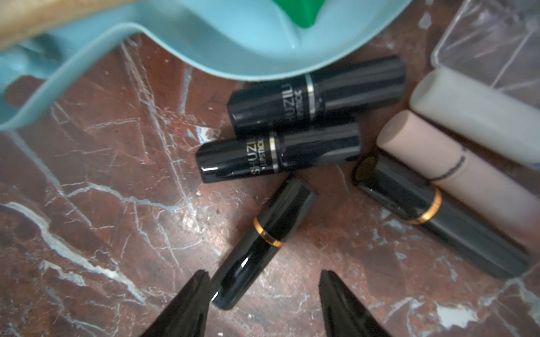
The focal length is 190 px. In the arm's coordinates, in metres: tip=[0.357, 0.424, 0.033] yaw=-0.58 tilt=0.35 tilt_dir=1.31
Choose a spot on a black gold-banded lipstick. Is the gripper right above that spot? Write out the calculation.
Black gold-banded lipstick: pixel (262, 239)
Where the gripper would land: (265, 272)
Offset right in the picture ≈ -0.001 m
Offset up in the picture ≈ 0.018 m
Picture right, in the arm's axes = (cos(yaw), sin(yaw)) = (cos(-0.58), sin(-0.58)) = (0.836, -0.548)
Picture up, in the arm's axes = (-sin(yaw), cos(yaw)) = (0.548, 0.836)
Move = offset right · picture right + offset up · picture up = -0.001 · (0.836, -0.548) + 0.018 · (0.548, 0.836) = (0.009, 0.016) m
Target = tip + move = (0.357, 0.424) + (0.009, 0.016) = (0.366, 0.440) m
Distance to move = √(0.009² + 0.016²) = 0.018 m
Lined up (within 0.02 m)? 0.018 < 0.02, so yes
